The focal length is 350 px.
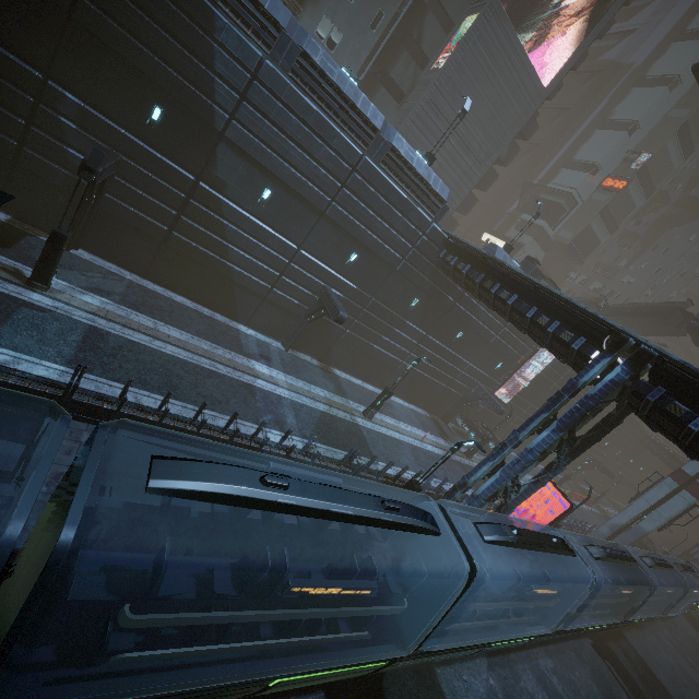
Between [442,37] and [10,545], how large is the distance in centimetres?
3858

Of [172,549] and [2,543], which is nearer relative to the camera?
[2,543]

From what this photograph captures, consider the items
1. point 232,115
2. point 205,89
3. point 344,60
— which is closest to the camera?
point 205,89

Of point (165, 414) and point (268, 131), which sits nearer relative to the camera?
point (165, 414)

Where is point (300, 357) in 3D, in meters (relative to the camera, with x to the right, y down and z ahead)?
(-3.27, 0.55, 23.53)

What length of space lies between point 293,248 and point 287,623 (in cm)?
1718

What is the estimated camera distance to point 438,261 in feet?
75.3

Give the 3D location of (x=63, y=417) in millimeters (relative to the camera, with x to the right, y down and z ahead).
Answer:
(-3856, 922, 4719)

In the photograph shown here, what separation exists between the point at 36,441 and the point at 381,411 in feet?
63.9

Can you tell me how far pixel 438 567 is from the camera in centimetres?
854

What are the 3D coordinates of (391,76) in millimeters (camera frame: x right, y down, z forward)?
(3485, -22587, 28969)

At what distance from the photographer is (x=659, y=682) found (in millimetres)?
22625

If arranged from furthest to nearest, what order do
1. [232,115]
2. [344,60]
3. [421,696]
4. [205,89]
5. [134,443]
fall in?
1. [344,60]
2. [232,115]
3. [205,89]
4. [421,696]
5. [134,443]

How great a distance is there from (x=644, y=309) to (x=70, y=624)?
150ft

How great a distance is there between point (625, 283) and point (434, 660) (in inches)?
2602

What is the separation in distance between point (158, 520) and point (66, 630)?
2088 millimetres

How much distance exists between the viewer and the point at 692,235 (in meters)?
52.5

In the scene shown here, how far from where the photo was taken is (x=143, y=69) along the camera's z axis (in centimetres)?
1406

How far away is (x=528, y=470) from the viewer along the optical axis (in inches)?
634

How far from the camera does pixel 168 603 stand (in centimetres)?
677

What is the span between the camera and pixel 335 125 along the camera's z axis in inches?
691

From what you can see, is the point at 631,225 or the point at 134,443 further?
the point at 631,225

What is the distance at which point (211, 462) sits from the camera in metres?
5.20
